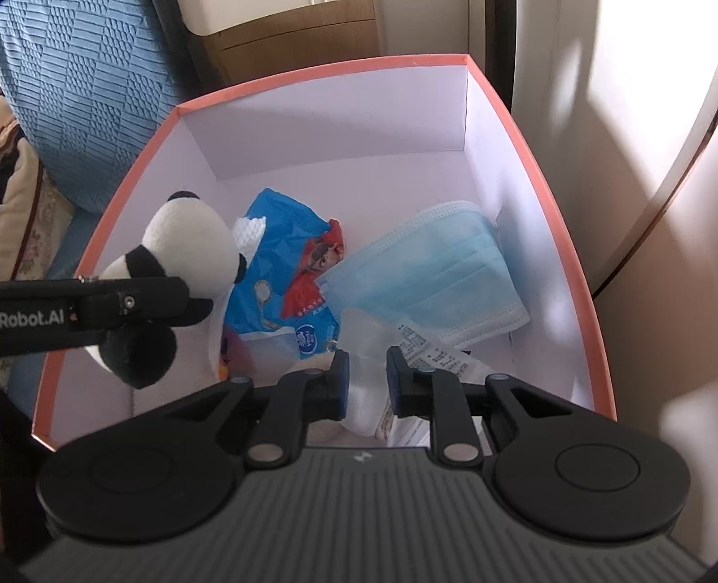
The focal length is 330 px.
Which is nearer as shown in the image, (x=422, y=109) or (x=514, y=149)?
(x=514, y=149)

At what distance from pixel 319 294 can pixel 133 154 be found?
0.357m

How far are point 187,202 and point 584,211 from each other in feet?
1.413

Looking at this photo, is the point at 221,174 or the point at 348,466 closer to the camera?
the point at 348,466

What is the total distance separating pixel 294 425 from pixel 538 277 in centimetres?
16.8

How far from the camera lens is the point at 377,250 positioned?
0.208m

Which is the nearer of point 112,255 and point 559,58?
point 112,255

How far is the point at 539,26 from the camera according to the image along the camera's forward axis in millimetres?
377

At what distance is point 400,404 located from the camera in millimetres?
90

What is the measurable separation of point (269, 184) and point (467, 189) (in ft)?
0.685

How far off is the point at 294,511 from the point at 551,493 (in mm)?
42

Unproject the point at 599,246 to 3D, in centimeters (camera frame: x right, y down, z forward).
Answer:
(27.7, -3.8, 32.3)

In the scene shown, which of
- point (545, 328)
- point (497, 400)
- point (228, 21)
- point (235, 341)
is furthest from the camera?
point (228, 21)

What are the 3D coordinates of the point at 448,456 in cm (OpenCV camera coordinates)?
(1.5, 3.3, 5.4)

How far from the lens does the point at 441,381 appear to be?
0.286 feet

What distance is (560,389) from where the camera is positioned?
14.7 cm

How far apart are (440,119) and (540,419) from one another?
1.012 ft

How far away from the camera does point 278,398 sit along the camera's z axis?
0.076m

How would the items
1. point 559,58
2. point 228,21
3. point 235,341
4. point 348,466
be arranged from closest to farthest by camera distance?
1. point 348,466
2. point 235,341
3. point 228,21
4. point 559,58

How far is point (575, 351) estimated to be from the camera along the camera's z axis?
13.4cm

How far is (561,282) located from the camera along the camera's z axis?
0.491 ft

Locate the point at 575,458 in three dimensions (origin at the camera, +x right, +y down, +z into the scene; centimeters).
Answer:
(4.0, 3.4, 4.7)

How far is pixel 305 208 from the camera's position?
0.812ft
